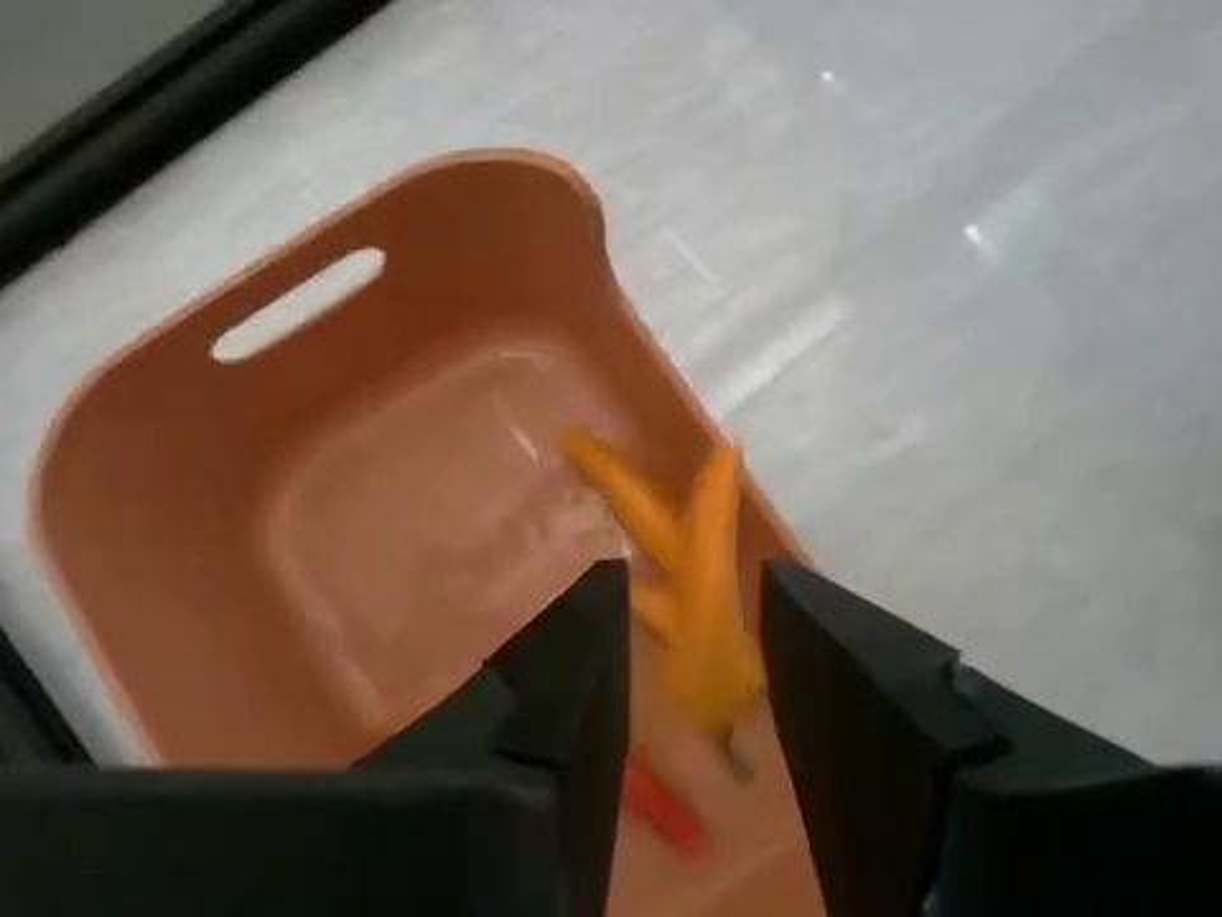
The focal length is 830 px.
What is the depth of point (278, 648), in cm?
23.2
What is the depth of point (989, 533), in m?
0.25
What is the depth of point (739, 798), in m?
0.24
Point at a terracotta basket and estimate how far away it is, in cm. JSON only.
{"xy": [319, 518], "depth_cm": 25.2}
